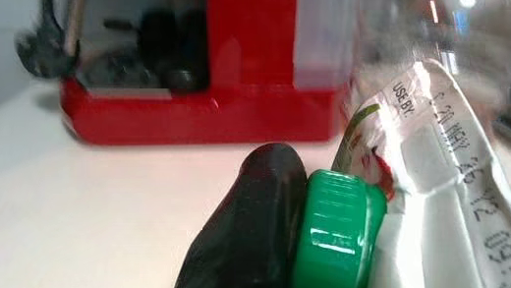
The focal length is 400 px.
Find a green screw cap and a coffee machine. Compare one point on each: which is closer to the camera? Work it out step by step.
Green screw cap: at (346, 208), depth ≈ 7.1 cm
Coffee machine: at (250, 68), depth ≈ 30.4 cm
Compare the depths: 7.1 < 30.4
Closer: green screw cap
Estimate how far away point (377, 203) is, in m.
0.073
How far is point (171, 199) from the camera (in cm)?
25.6
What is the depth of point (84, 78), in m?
0.329
